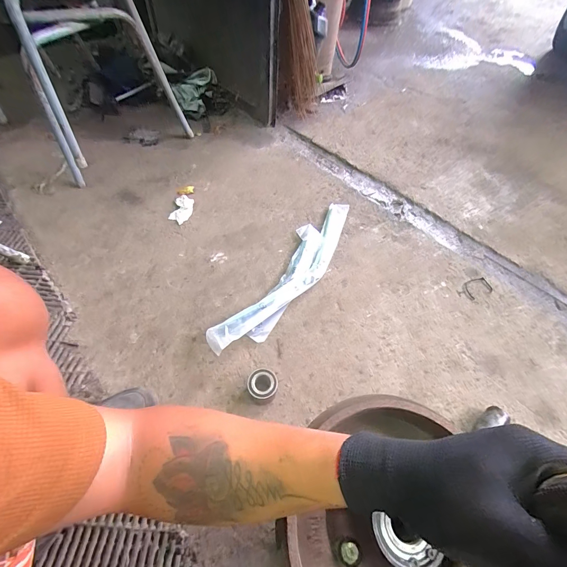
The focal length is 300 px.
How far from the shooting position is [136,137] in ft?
3.412

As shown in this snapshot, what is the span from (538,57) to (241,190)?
2065 millimetres

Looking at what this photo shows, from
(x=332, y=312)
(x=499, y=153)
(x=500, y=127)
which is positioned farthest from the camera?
(x=500, y=127)

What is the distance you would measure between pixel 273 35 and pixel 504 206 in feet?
3.058

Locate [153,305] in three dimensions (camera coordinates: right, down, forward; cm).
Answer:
(-30.0, 5.0, 69.1)

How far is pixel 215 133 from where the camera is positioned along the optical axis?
1.138m

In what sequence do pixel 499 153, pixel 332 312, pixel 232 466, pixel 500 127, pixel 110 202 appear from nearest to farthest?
1. pixel 232 466
2. pixel 332 312
3. pixel 110 202
4. pixel 499 153
5. pixel 500 127

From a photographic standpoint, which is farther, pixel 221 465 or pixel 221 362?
pixel 221 362

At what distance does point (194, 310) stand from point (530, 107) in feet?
5.522

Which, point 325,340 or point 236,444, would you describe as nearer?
point 236,444

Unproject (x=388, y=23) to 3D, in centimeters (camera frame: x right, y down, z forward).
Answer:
(67.6, -167.5, 193.5)

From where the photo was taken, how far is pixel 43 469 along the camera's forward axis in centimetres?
18.1

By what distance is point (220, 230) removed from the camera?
83.9 centimetres

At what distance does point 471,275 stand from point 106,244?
965 mm

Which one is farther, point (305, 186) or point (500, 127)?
point (500, 127)

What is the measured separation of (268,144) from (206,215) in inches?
16.62

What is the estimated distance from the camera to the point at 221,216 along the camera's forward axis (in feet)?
2.853

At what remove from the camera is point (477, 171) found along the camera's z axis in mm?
1070

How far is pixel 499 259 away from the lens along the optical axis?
0.858 meters

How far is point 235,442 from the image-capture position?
237mm

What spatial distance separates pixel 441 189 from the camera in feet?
3.302

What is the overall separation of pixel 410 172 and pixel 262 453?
1083 mm

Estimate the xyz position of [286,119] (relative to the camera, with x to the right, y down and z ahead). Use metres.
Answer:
(0.013, -0.622, 1.140)
